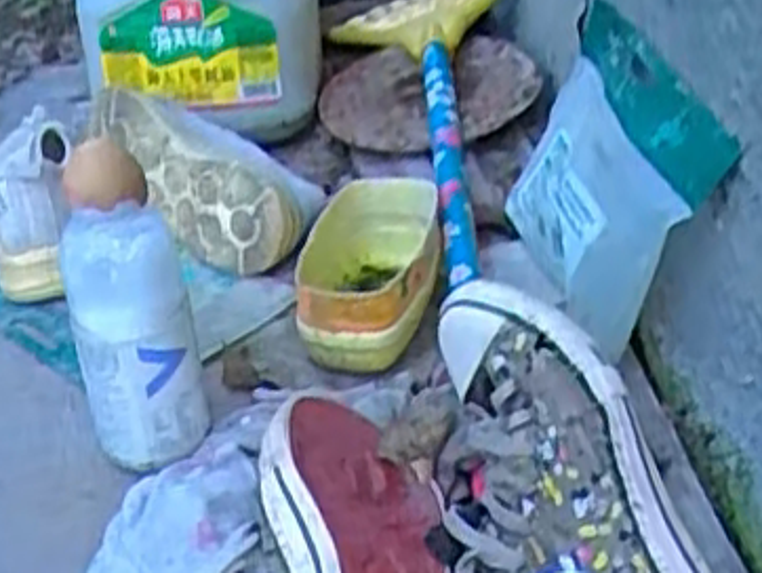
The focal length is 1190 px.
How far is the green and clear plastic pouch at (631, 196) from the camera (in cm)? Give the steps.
Edge pixels: (592, 0), (617, 360)
True size ~ 23.0 cm
Size in pixels = sqrt((617 - 592)**2 + (360 - 0)**2) = 361 px
Distance = focal length * true size / size in pixels = 1190 * 23.0 / 361 = 75.8 cm
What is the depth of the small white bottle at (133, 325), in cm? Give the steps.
Edge pixels: (95, 138), (160, 467)
True size ~ 18.3 cm
Size in pixels = sqrt((160 - 95)**2 + (467 - 138)**2) = 335 px
Distance = focal length * true size / size in pixels = 1190 * 18.3 / 335 = 65.0 cm
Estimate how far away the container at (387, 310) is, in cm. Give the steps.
Edge pixels: (367, 178), (367, 372)
True size ~ 12.9 cm
Size in pixels = 372 - 178 = 194 px
Distance = focal length * true size / size in pixels = 1190 * 12.9 / 194 = 79.1 cm
